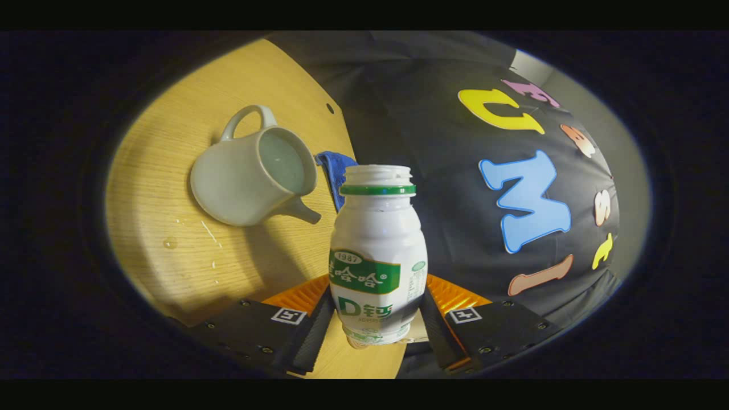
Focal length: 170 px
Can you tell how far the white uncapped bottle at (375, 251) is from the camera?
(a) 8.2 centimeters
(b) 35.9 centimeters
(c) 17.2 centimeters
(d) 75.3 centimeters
a
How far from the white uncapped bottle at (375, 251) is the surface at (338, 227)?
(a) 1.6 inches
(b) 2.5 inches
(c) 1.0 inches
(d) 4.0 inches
c
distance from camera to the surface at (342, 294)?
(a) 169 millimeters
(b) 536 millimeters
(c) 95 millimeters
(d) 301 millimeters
c
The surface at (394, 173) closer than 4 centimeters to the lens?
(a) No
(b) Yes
a
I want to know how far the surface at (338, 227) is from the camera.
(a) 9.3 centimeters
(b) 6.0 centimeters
a
